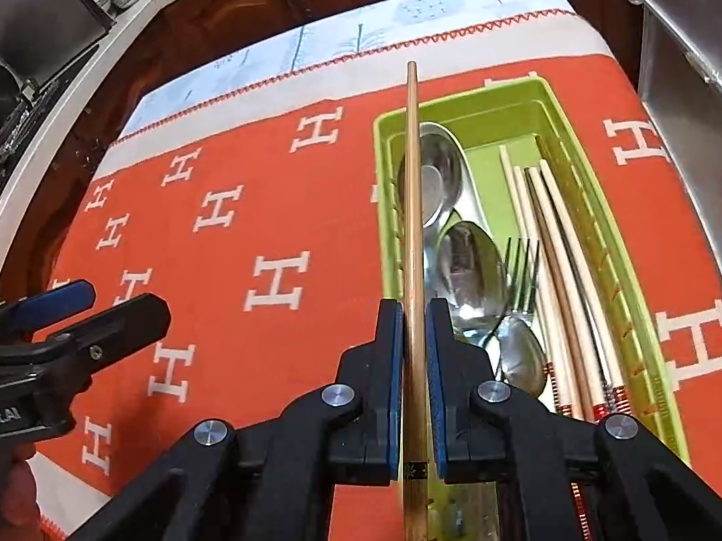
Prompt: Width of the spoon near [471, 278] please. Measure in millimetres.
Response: 38 mm

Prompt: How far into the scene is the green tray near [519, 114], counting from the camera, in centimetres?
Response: 27.3 cm

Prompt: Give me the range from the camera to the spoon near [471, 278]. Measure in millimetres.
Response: 212 mm

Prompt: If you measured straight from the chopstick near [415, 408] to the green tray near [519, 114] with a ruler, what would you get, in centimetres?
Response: 22.5 cm

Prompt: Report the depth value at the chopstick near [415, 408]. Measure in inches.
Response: 3.8 in

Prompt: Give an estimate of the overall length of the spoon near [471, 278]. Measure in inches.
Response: 2.5 in

